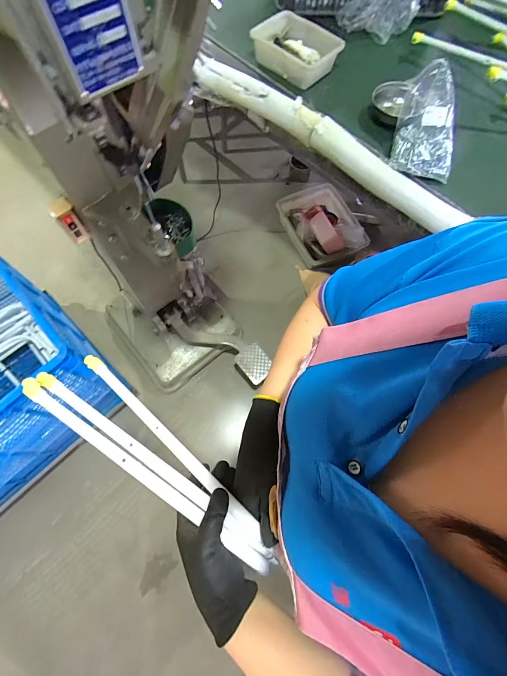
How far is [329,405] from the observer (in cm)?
24.0

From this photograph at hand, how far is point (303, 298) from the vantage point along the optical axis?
1692 mm

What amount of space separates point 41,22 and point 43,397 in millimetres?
428

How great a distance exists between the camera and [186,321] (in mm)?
1467

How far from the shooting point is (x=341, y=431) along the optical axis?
8.96 inches

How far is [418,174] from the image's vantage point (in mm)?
830

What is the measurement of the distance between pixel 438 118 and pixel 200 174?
160.2 cm

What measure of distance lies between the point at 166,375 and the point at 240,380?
36.6 centimetres

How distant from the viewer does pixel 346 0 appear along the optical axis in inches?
44.84

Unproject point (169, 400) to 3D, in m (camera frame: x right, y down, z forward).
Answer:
(-0.393, 0.291, 1.437)

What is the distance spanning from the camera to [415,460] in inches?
7.69

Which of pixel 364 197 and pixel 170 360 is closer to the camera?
pixel 364 197

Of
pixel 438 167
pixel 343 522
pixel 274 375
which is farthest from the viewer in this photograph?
pixel 438 167

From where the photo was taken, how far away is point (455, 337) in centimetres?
20.3

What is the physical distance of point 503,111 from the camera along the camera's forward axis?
3.014 ft

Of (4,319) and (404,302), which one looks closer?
(404,302)

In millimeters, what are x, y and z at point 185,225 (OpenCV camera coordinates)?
(-175, -290, 788)

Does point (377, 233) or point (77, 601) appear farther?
point (377, 233)

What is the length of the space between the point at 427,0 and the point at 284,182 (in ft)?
3.599

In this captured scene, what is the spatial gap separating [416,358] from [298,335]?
0.653 feet

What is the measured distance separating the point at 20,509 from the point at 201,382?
2.817 ft

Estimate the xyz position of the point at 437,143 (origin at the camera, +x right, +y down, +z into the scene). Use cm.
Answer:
(48.3, -51.2, 80.7)

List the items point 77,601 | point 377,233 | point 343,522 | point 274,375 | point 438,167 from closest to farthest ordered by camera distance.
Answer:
point 343,522 → point 274,375 → point 438,167 → point 77,601 → point 377,233
